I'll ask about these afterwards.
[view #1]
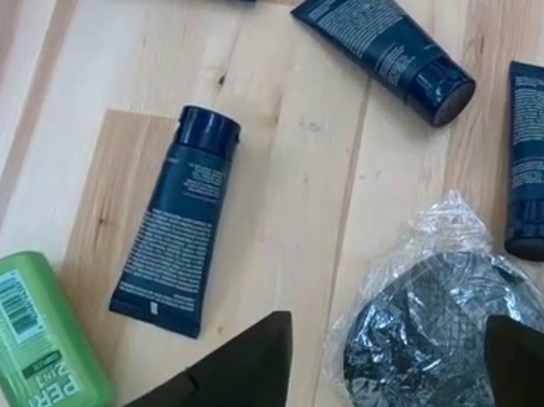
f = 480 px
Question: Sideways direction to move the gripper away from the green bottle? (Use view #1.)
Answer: Right.

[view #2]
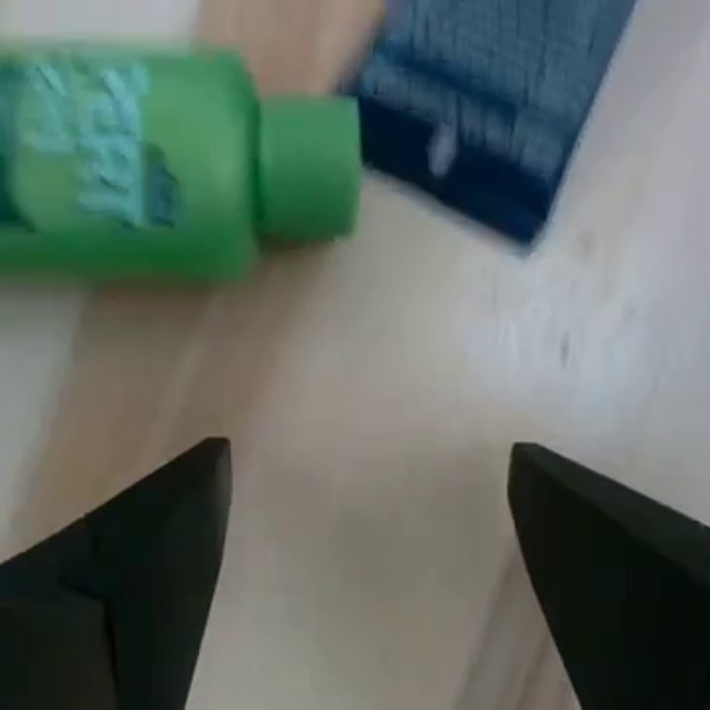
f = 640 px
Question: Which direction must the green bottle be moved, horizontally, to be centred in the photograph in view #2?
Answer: Right.

